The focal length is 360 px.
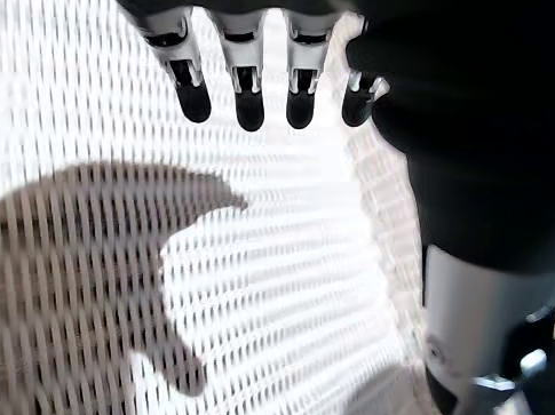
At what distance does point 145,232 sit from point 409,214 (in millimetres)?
231

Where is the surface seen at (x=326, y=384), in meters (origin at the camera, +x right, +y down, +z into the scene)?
(0.036, 0.131, 0.263)

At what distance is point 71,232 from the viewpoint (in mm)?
177

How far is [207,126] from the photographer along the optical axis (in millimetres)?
253

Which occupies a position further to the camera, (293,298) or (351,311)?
(351,311)

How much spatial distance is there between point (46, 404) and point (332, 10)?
0.624 feet

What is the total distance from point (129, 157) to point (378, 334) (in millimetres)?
252

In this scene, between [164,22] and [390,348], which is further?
[390,348]

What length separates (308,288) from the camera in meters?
0.277

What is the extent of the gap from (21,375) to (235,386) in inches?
4.49

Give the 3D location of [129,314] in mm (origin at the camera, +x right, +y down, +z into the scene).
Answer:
(-79, 58, 185)

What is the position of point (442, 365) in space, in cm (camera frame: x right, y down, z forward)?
(3.9, 3.8, 8.6)

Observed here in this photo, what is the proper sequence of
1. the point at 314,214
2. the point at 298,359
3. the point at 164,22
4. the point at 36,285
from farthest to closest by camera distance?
the point at 314,214 → the point at 298,359 → the point at 36,285 → the point at 164,22

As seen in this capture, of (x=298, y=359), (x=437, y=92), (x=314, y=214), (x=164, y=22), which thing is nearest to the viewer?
(x=437, y=92)

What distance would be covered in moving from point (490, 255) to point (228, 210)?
194mm

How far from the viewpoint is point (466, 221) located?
0.063 metres

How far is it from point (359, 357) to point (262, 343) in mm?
102

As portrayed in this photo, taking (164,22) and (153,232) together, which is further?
(153,232)

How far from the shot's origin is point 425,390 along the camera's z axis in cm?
32.1

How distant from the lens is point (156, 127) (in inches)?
8.84

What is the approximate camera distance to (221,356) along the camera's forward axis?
0.213m

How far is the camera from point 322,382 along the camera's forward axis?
260 mm

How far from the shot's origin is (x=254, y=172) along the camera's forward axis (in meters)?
0.271
